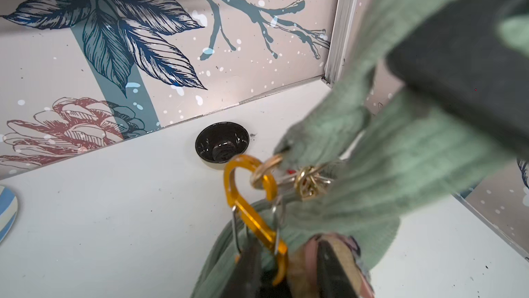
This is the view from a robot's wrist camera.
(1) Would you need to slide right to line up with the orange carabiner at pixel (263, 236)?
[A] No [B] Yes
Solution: [A] No
